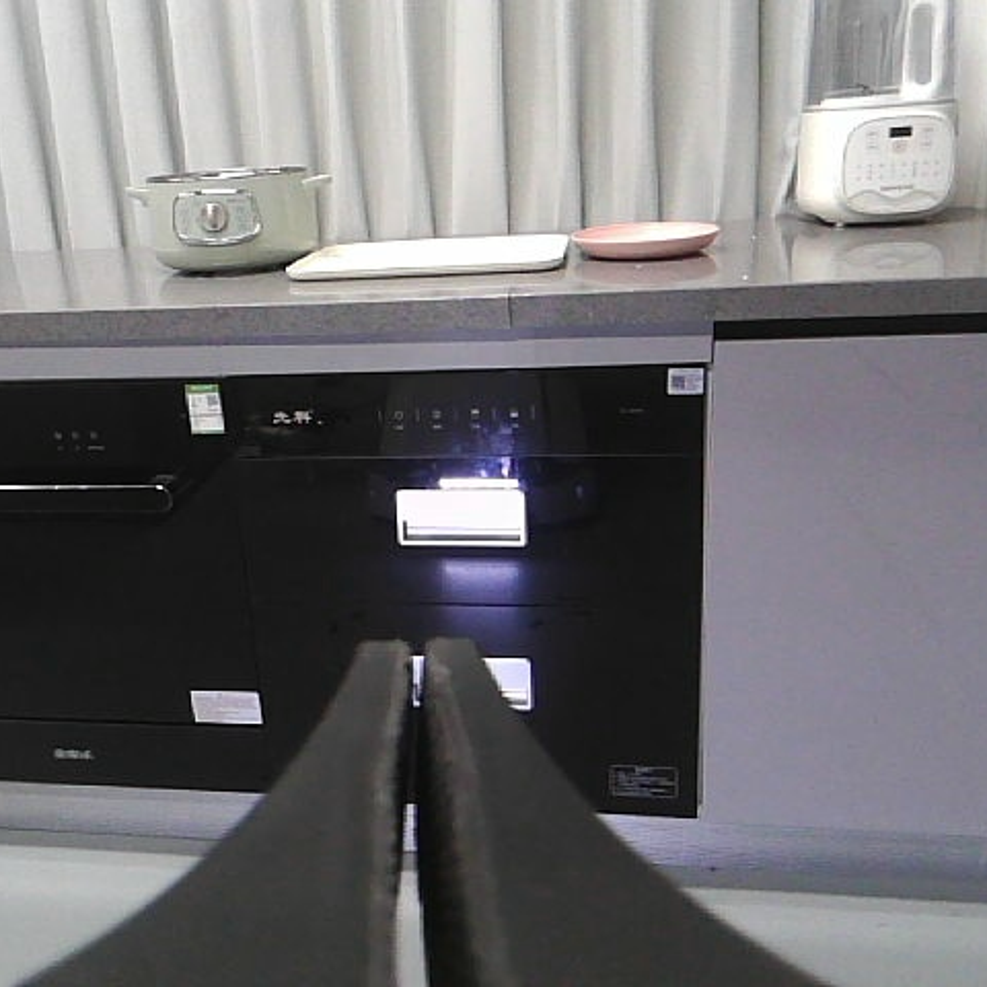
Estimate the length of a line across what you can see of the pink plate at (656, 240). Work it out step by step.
Actual span ≈ 18.5 cm
Edges: (572, 240), (714, 240)
Span in the image = 714 − 572 = 142 px
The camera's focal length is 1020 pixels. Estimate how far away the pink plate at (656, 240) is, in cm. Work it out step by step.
Depth = focal length × actual span / span in the image = 1020 × 18.5 / 142 = 132.9 cm
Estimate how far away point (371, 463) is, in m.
1.280
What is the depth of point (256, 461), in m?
1.305
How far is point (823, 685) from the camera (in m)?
1.279
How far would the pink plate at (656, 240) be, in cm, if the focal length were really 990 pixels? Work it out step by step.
Depth = focal length × actual span / span in the image = 990 × 18.5 / 142 = 129.0 cm
